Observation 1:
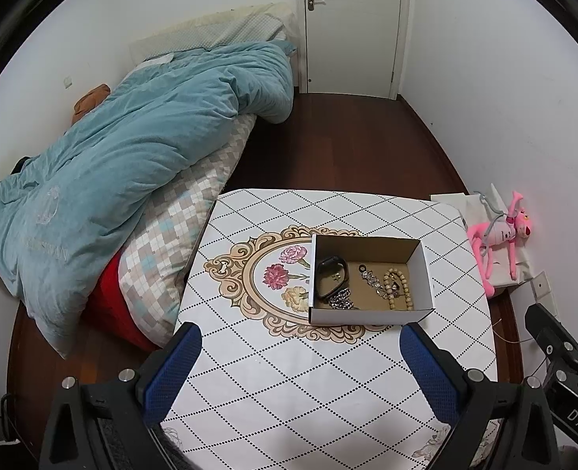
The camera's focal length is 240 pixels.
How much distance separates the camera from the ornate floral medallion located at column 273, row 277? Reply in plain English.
Estimated at 16.1in.

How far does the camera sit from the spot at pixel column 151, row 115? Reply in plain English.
Maybe 18.2in.

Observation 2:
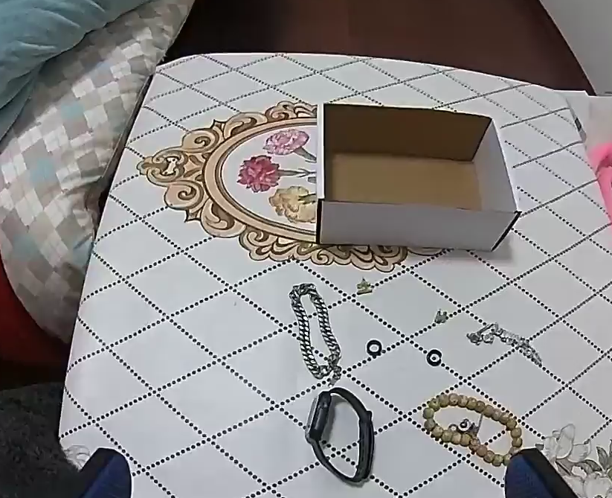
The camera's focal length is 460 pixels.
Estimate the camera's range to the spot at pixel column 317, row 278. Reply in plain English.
16.4in from the camera.

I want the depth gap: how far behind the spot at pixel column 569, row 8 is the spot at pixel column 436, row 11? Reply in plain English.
8.7in more distance.

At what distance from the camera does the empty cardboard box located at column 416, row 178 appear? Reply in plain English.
I'd estimate 18.6in.

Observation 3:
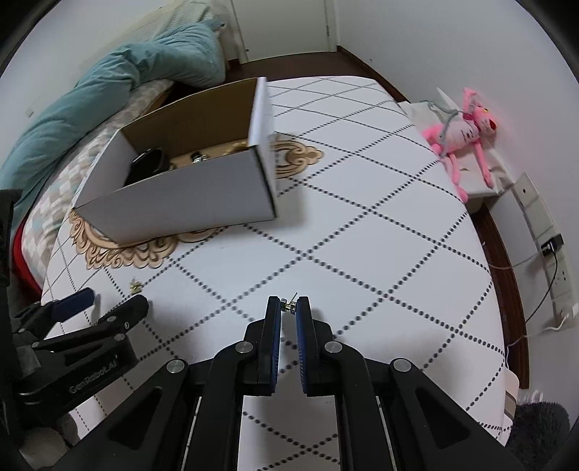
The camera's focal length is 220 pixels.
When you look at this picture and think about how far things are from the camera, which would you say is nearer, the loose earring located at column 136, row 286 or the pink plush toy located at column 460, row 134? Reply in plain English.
The loose earring is nearer the lens.

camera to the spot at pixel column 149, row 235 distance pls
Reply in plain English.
Close to 7.0in.

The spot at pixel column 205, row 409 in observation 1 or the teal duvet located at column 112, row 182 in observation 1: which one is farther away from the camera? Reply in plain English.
The teal duvet located at column 112, row 182 in observation 1, it's more distant.

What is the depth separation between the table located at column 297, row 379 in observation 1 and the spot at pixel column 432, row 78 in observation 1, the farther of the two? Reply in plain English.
36.0in more distance.

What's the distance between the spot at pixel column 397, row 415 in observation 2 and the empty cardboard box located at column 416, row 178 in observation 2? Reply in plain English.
9.7in

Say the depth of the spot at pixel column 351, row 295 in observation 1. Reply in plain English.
Roughly 14.8in.

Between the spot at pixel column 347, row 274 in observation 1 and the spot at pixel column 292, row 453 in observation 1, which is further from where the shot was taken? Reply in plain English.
The spot at pixel column 347, row 274 in observation 1 is the more distant one.

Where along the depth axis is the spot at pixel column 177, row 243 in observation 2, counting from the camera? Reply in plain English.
17.1in.

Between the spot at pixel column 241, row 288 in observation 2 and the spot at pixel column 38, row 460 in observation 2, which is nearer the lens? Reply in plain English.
The spot at pixel column 38, row 460 in observation 2, by the look of it.

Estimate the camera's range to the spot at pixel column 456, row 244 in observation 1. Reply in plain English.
Roughly 16.6in from the viewpoint.

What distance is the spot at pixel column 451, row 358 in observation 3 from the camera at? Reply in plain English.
4.2in, roughly.

